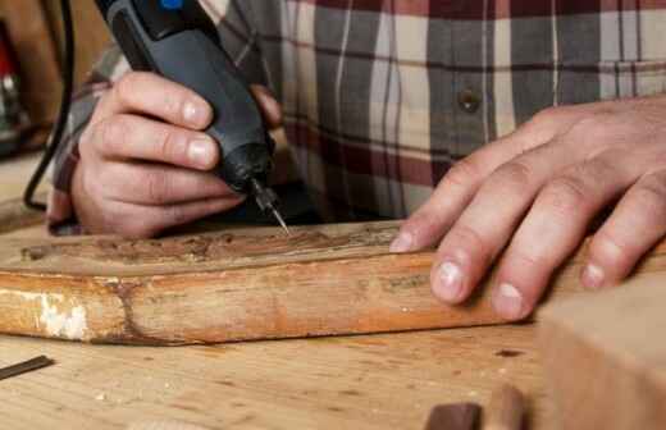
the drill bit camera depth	63.3 cm
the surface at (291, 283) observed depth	55.9 cm
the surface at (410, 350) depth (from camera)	54.4 cm
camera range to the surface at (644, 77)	72.4 cm
